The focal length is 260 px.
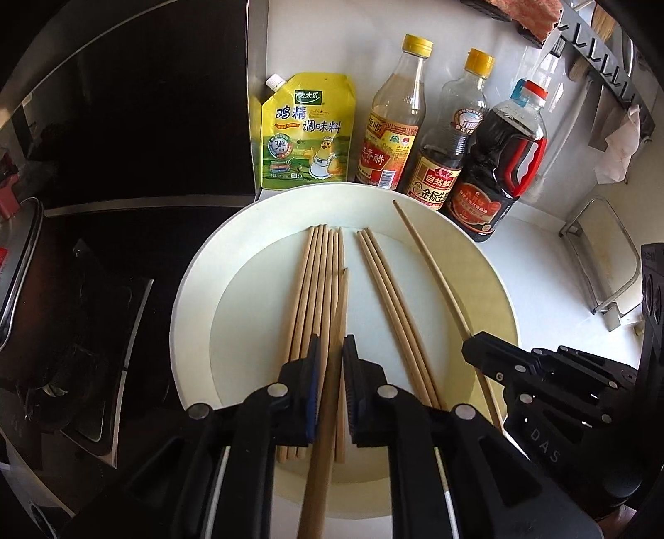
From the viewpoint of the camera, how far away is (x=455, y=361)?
0.724 ft

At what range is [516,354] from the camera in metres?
0.115

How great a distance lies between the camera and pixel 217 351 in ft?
0.656

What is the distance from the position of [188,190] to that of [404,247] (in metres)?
0.307

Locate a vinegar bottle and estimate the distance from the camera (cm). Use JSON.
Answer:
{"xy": [394, 120], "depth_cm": 24.5}

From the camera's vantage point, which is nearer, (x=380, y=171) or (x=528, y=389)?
(x=528, y=389)

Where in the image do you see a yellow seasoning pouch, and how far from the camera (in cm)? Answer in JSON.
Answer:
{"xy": [309, 132], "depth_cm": 30.3}

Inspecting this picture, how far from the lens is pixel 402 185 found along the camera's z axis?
34.3 centimetres

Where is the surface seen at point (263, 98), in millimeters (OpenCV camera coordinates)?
(-88, -233, 261)

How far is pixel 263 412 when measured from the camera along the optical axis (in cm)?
6.7

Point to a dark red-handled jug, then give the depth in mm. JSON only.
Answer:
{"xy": [506, 161], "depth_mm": 249}

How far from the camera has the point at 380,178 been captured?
30.7 centimetres

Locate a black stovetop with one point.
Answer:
(104,256)

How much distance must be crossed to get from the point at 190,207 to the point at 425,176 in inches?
12.95

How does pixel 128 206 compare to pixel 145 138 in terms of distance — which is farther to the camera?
pixel 128 206

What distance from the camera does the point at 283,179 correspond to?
1.121 feet

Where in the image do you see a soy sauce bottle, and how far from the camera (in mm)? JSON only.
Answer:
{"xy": [452, 141], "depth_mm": 253}

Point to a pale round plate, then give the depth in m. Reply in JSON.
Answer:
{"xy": [194, 290], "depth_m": 0.182}

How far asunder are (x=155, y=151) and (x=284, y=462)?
38.1 centimetres

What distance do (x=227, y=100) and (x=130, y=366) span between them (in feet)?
0.998

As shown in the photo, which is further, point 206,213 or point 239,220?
point 206,213

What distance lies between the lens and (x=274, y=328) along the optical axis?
0.719 ft

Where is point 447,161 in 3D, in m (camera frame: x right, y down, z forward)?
(0.147, -0.147, 0.273)
